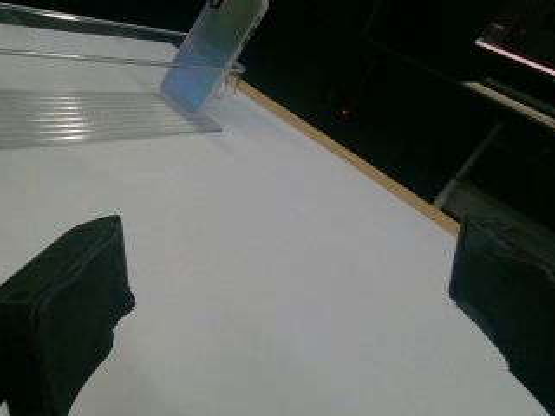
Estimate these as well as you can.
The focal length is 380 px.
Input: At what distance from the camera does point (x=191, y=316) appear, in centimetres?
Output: Looks like 21.0 centimetres.
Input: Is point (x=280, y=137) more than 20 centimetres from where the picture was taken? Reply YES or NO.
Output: YES
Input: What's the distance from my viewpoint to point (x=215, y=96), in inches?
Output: 16.0 inches or so.
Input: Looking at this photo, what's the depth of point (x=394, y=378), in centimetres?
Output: Looks like 23.3 centimetres.
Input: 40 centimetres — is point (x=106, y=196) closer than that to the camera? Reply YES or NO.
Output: YES
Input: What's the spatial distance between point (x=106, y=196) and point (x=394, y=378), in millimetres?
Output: ~226 millimetres
